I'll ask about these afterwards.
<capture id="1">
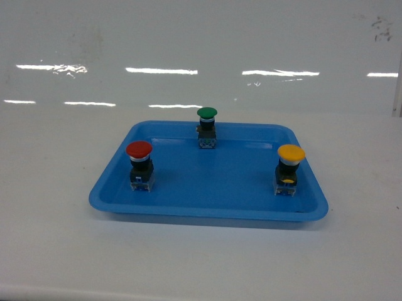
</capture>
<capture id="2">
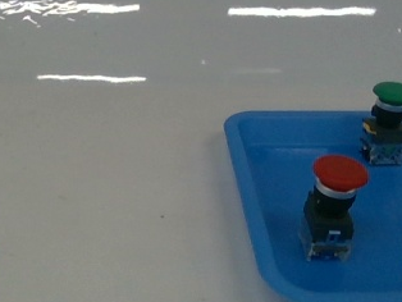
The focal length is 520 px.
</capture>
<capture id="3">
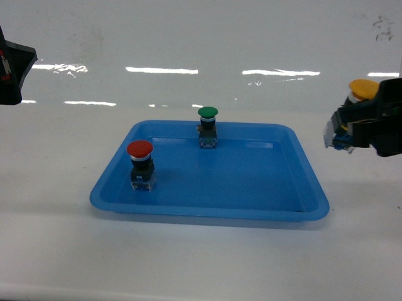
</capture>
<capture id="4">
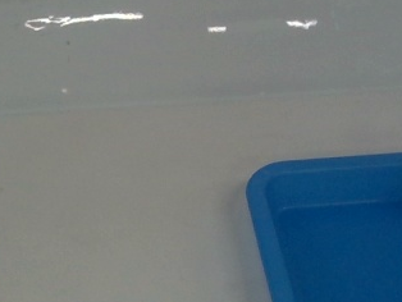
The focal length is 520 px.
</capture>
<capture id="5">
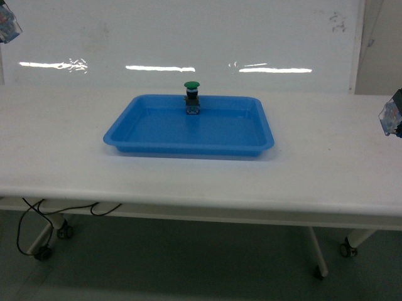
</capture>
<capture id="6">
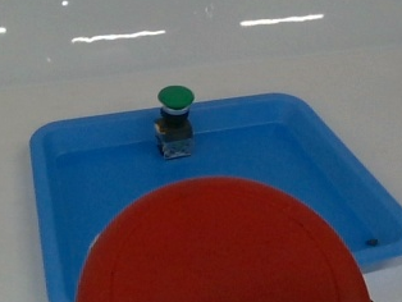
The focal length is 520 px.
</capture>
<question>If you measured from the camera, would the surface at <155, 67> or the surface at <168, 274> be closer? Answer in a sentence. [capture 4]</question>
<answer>The nearer to the camera, of the surface at <155, 67> and the surface at <168, 274>, is the surface at <168, 274>.</answer>
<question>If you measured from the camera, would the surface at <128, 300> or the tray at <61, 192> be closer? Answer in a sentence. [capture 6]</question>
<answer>Of the surface at <128, 300> and the tray at <61, 192>, nearest the camera position is the surface at <128, 300>.</answer>
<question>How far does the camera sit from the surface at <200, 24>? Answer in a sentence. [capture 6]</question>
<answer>From where the picture was taken, the surface at <200, 24> is about 0.748 m away.</answer>
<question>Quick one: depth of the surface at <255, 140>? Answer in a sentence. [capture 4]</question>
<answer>The surface at <255, 140> has a depth from the camera of 0.487 m.</answer>
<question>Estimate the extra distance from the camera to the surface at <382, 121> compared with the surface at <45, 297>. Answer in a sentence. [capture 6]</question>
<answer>Relative to the camera, the surface at <382, 121> is deeper than the surface at <45, 297> by 0.248 m.</answer>
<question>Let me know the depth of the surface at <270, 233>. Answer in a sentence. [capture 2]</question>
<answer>The z-distance from the camera to the surface at <270, 233> is 0.426 m.</answer>
